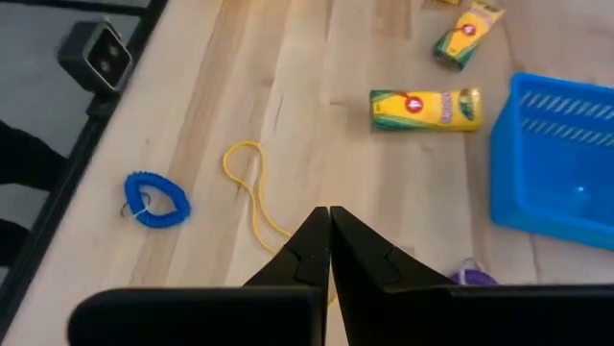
depth at the black metal frame post located at 13,288: 22.3 cm.
depth at the yellow crayon pack located at 448,111: 26.4 cm.
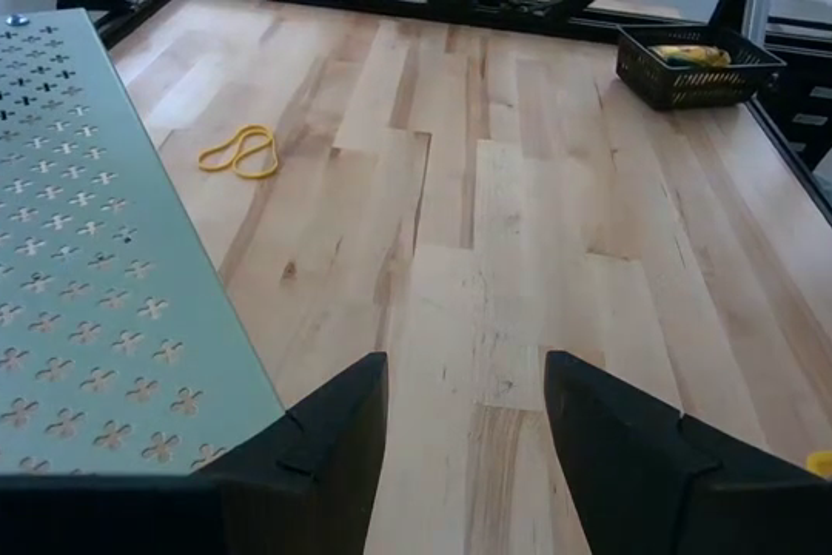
depth at the perforated riser: 11.4 cm.
